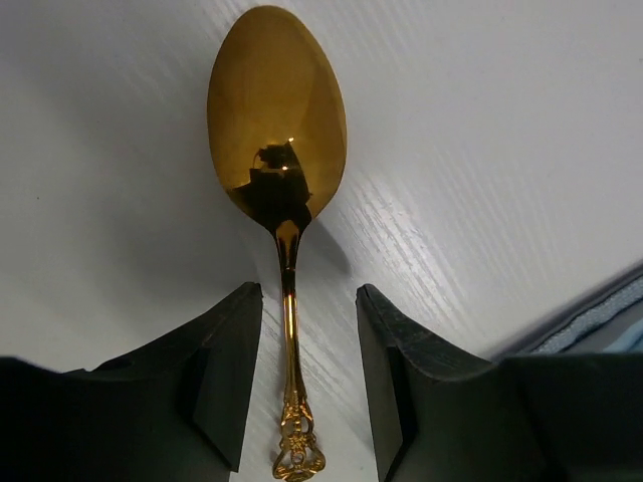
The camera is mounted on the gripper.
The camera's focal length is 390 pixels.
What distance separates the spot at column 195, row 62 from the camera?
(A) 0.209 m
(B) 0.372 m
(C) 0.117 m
C
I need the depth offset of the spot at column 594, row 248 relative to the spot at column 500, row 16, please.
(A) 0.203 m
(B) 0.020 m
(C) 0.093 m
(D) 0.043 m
D
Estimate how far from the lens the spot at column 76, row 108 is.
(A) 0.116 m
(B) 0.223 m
A
